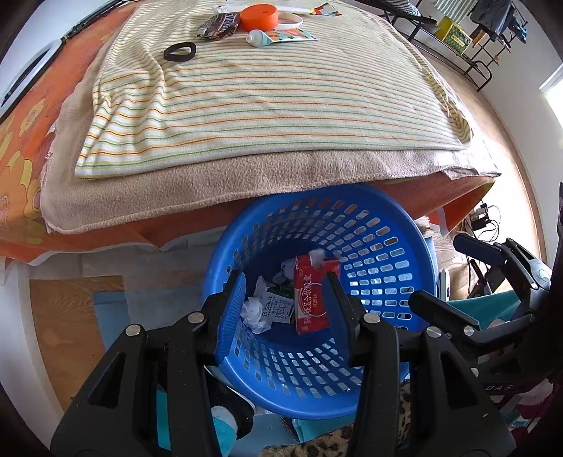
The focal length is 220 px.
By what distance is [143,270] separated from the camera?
1.204 ft

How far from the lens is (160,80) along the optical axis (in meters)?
0.13

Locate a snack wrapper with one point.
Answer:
[218,27]

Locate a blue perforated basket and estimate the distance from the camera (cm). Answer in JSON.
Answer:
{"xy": [387, 246], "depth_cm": 26.0}

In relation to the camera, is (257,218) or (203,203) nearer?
(203,203)

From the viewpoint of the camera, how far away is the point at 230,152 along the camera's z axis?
132 mm

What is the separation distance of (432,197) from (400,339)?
0.32 meters

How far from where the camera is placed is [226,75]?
15.5 cm

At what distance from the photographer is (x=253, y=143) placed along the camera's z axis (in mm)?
136

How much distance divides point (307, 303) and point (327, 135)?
0.877 ft

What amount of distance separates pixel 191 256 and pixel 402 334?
0.40 metres

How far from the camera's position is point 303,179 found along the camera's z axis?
148 mm

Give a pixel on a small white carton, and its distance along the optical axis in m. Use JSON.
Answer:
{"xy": [279, 309], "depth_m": 0.360}

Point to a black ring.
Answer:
[179,50]

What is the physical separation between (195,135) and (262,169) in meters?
0.05

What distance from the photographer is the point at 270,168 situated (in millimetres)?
140

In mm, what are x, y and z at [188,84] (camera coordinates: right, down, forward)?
(-78, -114, 142)

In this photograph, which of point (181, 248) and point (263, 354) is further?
point (181, 248)

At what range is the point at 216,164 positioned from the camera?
132 mm

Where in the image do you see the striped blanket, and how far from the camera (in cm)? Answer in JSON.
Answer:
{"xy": [264, 94], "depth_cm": 15.6}

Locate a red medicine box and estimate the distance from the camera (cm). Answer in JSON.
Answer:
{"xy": [311, 299], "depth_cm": 33.6}

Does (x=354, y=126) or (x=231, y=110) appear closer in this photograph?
(x=231, y=110)

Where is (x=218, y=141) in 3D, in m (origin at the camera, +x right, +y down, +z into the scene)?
(-0.042, -0.053, 0.131)
